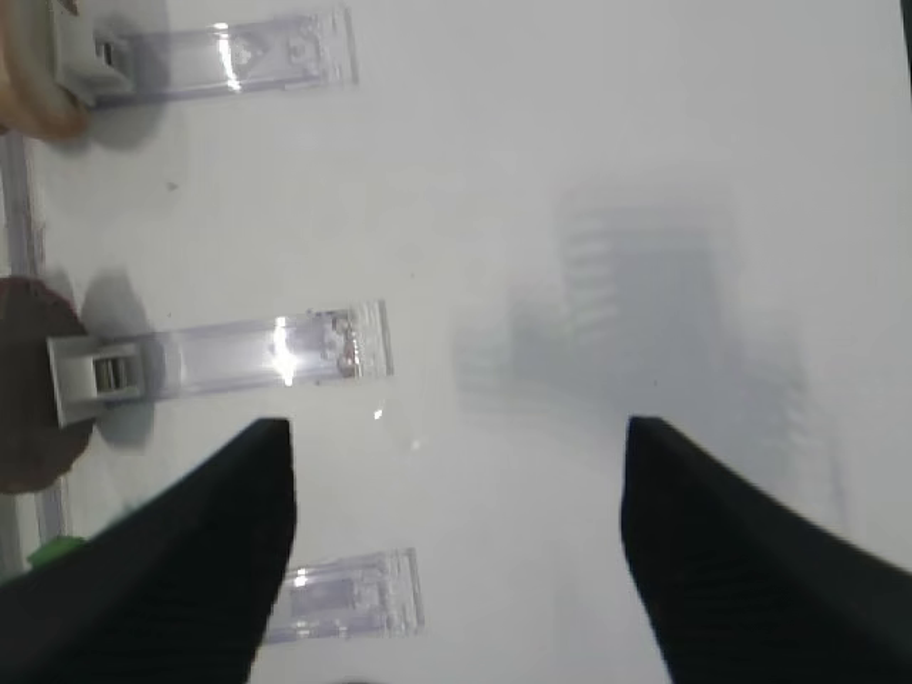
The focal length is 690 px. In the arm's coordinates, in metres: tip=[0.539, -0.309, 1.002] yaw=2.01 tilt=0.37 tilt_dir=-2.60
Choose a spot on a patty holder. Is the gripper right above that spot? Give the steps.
Patty holder: pixel (227, 358)
Spot straight below the gripper: (473, 365)
Offset right in the picture ≈ -0.122 m
Offset up in the picture ≈ 0.003 m
Picture right, in the arm's axes = (cos(yaw), sin(yaw)) = (cos(2.01), sin(2.01)) = (-0.425, 0.905)
Picture up, in the arm's axes = (-sin(yaw), cos(yaw)) = (-0.905, -0.425)
Move = offset right × picture right + offset up × picture up = -0.122 × (-0.425, 0.905) + 0.003 × (-0.905, -0.425) = (0.049, -0.112) m
Target = tip + move = (0.539, -0.309) + (0.049, -0.112) = (0.588, -0.421) m
Length of the move = √(0.049² + (-0.112)²) = 0.122 m
Lined up (within 0.02 m)? 0.122 ≥ 0.02, so no
